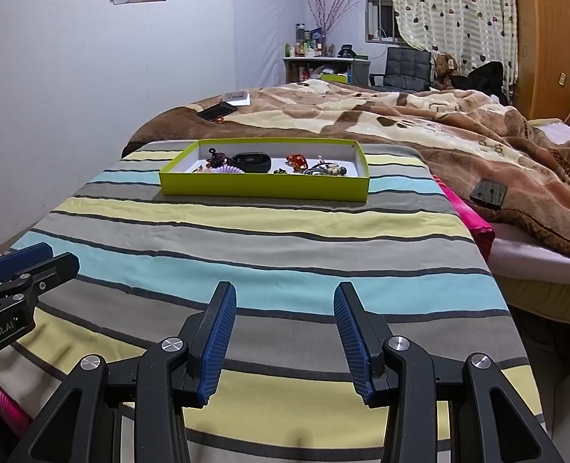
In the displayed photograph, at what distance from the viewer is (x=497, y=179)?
0.565 m

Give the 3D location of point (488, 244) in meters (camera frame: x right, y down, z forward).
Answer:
(0.385, 0.028, 0.437)

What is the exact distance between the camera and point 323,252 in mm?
263

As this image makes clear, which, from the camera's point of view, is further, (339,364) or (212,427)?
(339,364)

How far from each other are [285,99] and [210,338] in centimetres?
126.5

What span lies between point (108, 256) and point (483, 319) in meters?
0.356

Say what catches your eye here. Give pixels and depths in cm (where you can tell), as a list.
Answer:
- red ornament (298, 160): 41.5 cm
- black band (253, 160)
- striped cloth (262, 241): 27.7 cm
- shallow lime-green tray (262, 188): 34.6 cm
- dark phone (218, 110): 99.8 cm
- pale lilac coil (229, 170)

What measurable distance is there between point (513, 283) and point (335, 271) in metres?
0.495

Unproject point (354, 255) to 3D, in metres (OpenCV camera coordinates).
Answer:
(0.064, 0.023, 0.256)

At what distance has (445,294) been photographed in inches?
8.12

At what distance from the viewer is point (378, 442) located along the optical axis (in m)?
0.119

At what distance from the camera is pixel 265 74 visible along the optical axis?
7.539 ft

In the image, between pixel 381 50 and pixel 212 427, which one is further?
pixel 381 50

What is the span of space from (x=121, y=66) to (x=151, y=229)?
1.565 m

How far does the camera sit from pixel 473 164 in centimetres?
61.7

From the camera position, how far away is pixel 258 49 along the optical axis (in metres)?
2.104

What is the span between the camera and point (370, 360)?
72 mm

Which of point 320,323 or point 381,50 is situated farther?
point 381,50
